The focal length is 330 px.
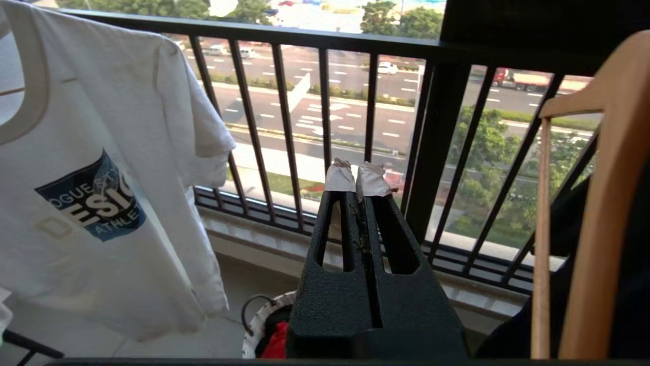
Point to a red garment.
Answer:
[277, 343]

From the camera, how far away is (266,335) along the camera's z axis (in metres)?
1.138
